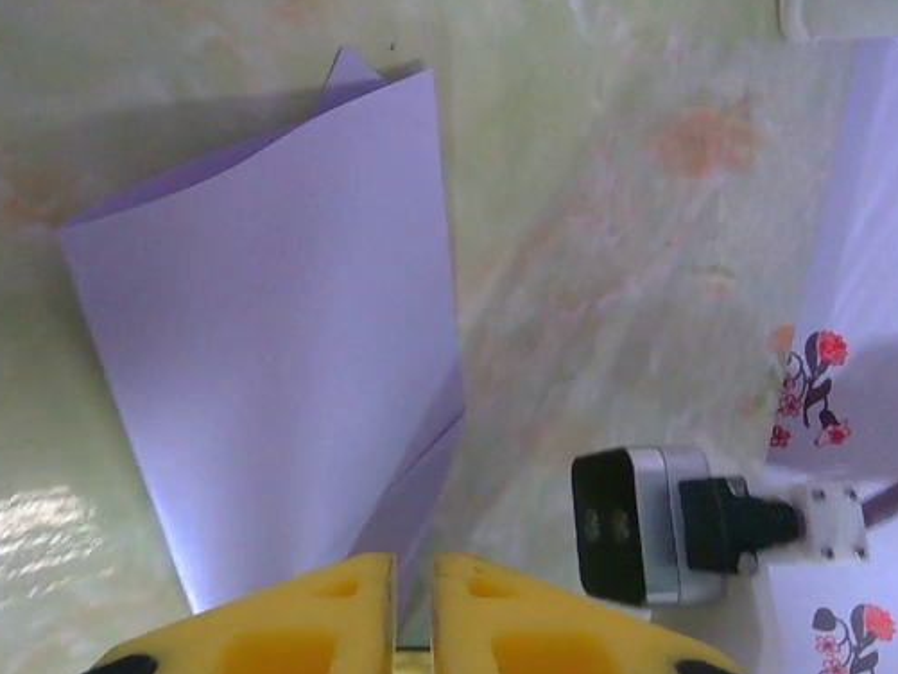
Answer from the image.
Please estimate how far the paper seen at (264, 287) lies ahead of the gripper tips along its pointing axis. Measure in cm. Answer: 5.7
how far is the paper seen at (264, 287) off the gripper centerline, left or right in cm? Answer: left by 3.0
